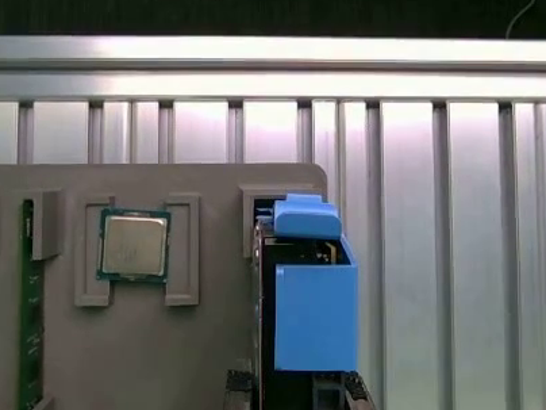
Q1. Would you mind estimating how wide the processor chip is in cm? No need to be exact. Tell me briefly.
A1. The processor chip: about 3 cm.

